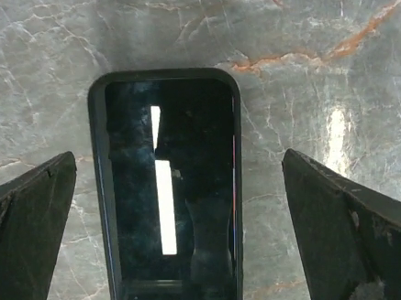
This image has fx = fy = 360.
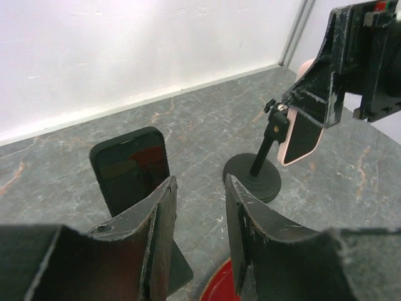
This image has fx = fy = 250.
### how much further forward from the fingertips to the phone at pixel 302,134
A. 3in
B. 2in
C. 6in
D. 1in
C

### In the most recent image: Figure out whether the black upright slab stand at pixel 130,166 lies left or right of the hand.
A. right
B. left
B

